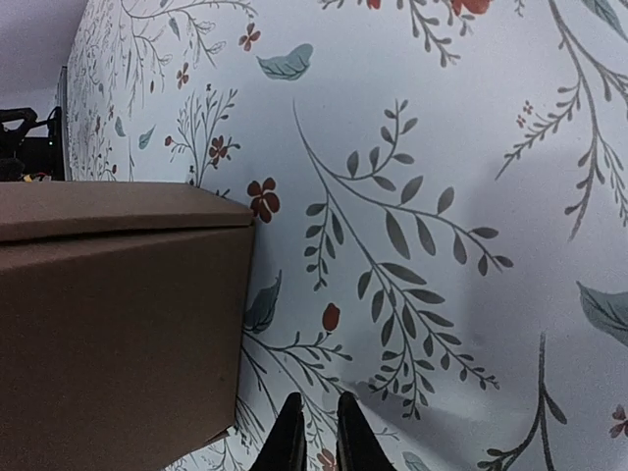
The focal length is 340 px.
### How far do I need to slide sideways to line up with the lid? I need it in inches.
Left: 2.9 inches.

### How far do I need to slide sideways to line up with the box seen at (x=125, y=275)? I need it in inches.
Left: 2.0 inches.

### The box relative to the end effector axis, up/down, as seen from the wrist camera? I need it in inches.
Up: 1.7 inches.

### how far forward along the gripper's pointing direction is the lid relative to the finger tips
I need it in inches.
0.4 inches.

